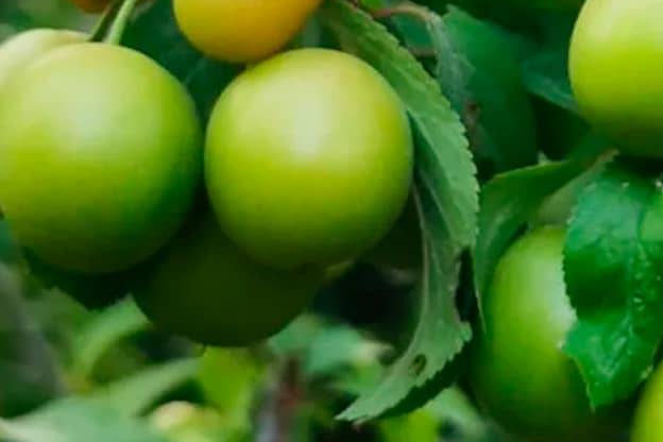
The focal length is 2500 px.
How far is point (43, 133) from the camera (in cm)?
33.2
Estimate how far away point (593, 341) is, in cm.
32.5
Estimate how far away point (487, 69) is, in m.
0.37
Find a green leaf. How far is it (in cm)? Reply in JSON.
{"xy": [436, 215], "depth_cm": 35.1}
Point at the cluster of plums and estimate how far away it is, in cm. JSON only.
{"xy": [183, 179], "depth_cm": 33.8}
